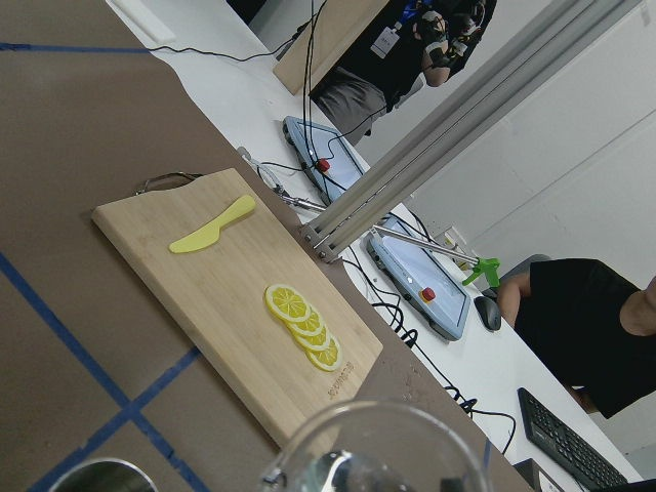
The range from the camera to pixel (359, 119) is 1.52 metres.
Pixel (249, 198) has a depth from the camera of 0.63 metres.
From the viewpoint of this photo, pixel (127, 51) is 0.69 metres away.
From the viewpoint of this photo, pixel (479, 226) is 2.56 metres away.
The estimated depth of pixel (576, 137) from the camera is 2.25 metres.
Looking at pixel (97, 258) and pixel (583, 137), the one further back is pixel (583, 137).
